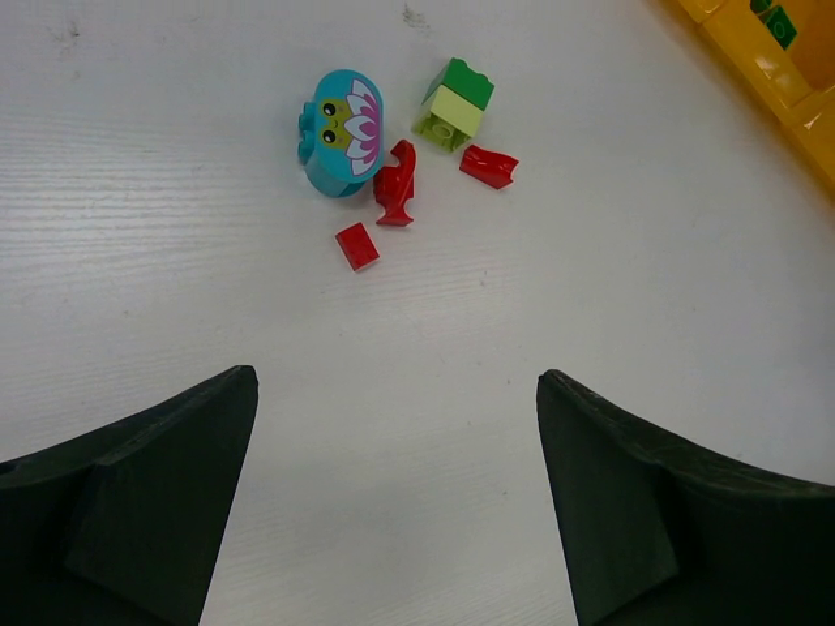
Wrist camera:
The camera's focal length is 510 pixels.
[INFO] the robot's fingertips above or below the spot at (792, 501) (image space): above
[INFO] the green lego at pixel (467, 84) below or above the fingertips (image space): above
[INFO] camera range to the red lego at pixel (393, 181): 29.9 centimeters
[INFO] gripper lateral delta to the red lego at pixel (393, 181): left 0.7 centimeters
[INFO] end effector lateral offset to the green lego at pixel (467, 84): right 3.7 centimeters
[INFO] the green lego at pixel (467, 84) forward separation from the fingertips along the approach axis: 22.1 centimeters
